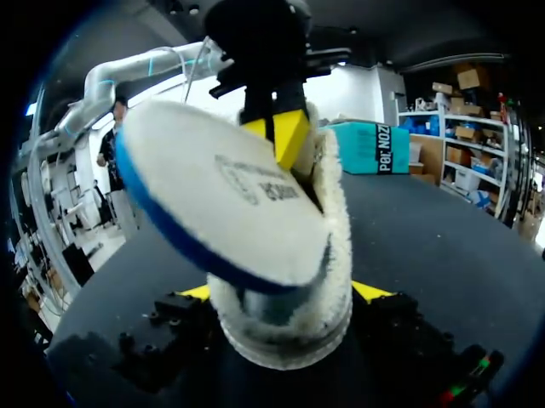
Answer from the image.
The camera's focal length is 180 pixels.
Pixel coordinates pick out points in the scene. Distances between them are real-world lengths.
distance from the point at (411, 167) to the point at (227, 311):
85 inches
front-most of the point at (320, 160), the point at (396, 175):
The point at (320, 160)
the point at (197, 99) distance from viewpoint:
105 inches
